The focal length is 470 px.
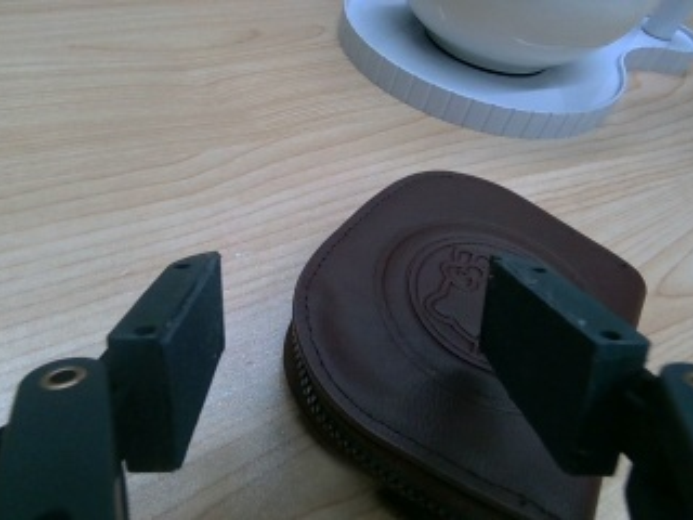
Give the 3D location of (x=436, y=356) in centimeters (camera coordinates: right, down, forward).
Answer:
(2.2, 2.4, 11.8)

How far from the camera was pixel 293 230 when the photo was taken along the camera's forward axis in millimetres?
173

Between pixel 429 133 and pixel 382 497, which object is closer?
pixel 382 497

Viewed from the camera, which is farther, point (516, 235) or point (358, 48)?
point (358, 48)

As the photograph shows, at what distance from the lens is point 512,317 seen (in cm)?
9.1

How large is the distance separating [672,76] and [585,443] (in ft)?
1.147

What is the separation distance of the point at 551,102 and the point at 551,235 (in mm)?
120

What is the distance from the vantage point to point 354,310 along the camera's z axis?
120mm

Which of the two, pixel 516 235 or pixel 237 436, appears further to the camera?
pixel 516 235

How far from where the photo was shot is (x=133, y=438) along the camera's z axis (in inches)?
2.69

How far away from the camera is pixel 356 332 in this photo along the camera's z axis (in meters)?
0.116

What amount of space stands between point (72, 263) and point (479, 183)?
140 mm

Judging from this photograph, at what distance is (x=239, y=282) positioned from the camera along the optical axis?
6.03 inches

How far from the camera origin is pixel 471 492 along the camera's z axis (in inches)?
3.85

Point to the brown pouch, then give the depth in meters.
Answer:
(455, 326), 0.125 meters

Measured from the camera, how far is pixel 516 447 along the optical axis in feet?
0.349

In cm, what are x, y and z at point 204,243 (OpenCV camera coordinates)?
(-5.0, -0.6, 16.0)

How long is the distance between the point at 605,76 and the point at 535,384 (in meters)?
0.261
